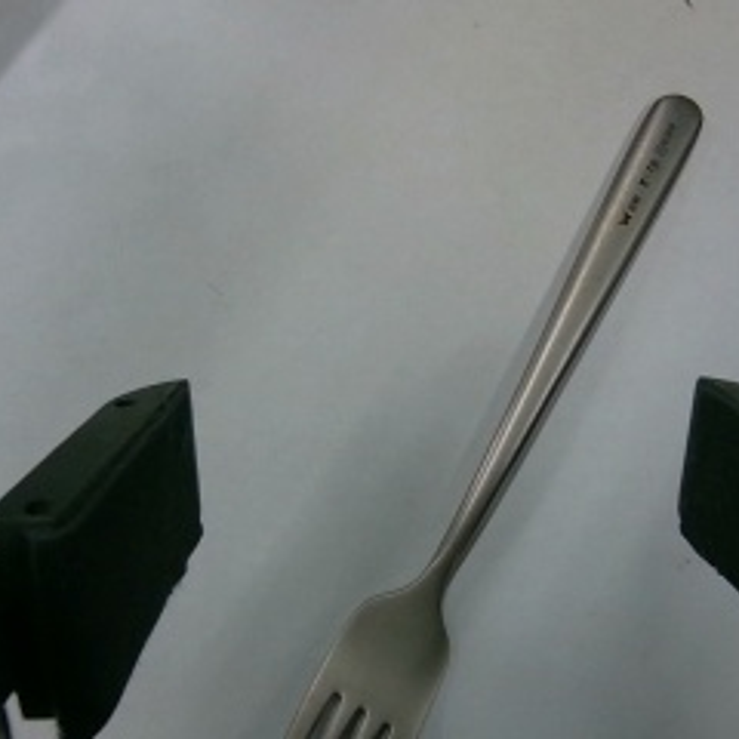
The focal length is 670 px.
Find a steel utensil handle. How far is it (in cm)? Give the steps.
Pixel: (663, 143)
Opposite edges: (429, 576), (686, 99)
Span in the image = √((686 - 429)² + (576 - 99)²) = 542 px
Real span ≈ 12.8 cm
Depth = focal length · real span / span in the image = 670 · 12.8 / 542 = 15.8 cm
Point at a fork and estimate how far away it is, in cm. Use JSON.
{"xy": [377, 685], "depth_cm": 13.8}
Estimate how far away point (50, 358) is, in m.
0.155
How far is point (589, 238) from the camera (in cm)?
15.5
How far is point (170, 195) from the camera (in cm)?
16.2
